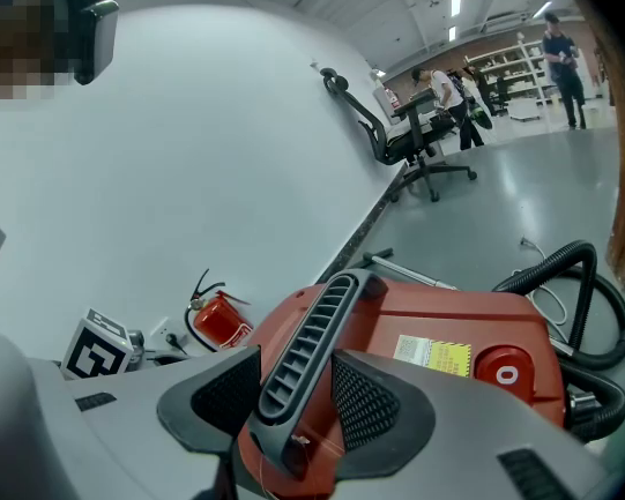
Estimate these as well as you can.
Prompt: Can you tell me which is farther away, the spot at <187, 134> or the dark ribbed handle at <311, 352>?
Response: The spot at <187, 134>.

Prompt: nearer the camera? the spot at <297, 168> or the spot at <329, 333>
Response: The spot at <329, 333>.

Prompt: What's the depth of the spot at <223, 170> in this frame?
Response: 60.3 centimeters.

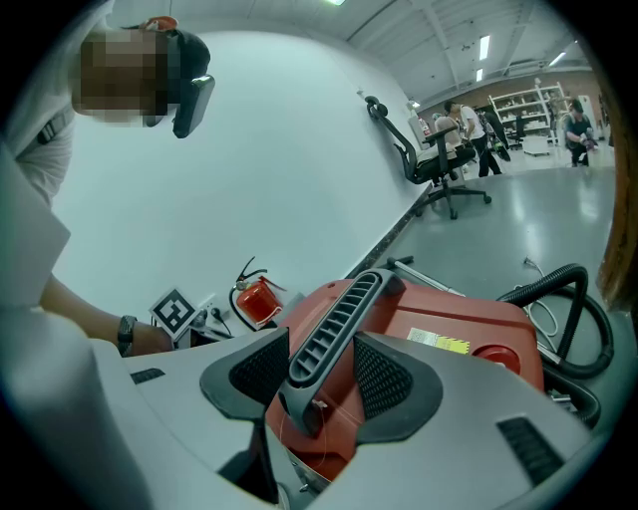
Prompt: Can you tell me which is farther away, the spot at <286, 146> or the spot at <436, 156>?
Response: The spot at <436, 156>.

Prompt: nearer the camera? the spot at <288, 177> or the spot at <401, 223>
Response: The spot at <288, 177>.

Prompt: What's the depth of the spot at <253, 357> in this frame?
Response: 6.5 centimeters.

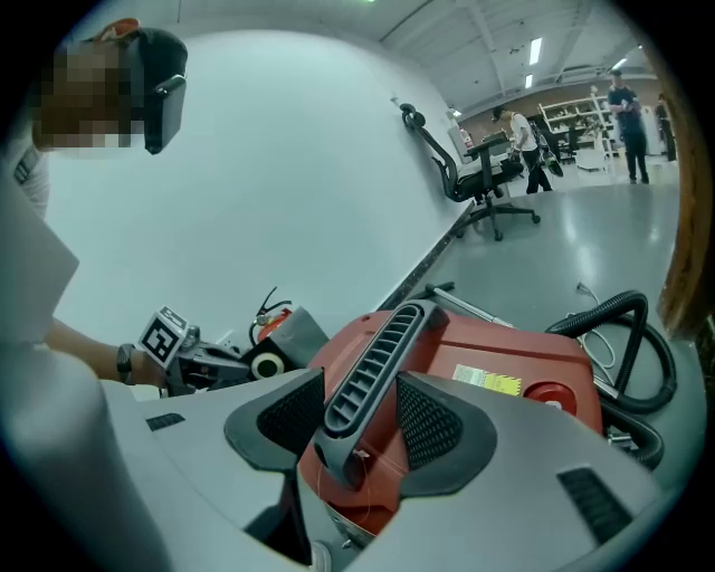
Prompt: Can you tell me which is farther away, the handle at <378, 351> or the spot at <267, 161>?
Response: The spot at <267, 161>.

Prompt: nearer the camera? the spot at <486, 285> or the spot at <411, 292>
Response: The spot at <486, 285>.

Prompt: What's the depth of the spot at <509, 345> in this frame?
Response: 10.1 centimeters.

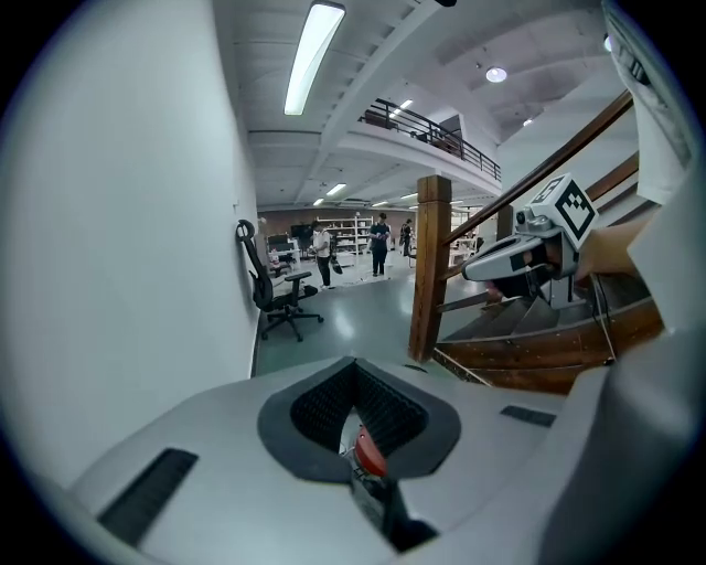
Prompt: Can you tell me which is farther away, the spot at <311, 297> or the office chair at <267, 290>?
Response: The spot at <311, 297>.

Prompt: nearer the camera? the spot at <297, 178> or the spot at <246, 326>
Response: The spot at <246, 326>.

Prompt: What's the depth of the spot at <500, 206> in this frame?
Response: 57.9 centimeters.

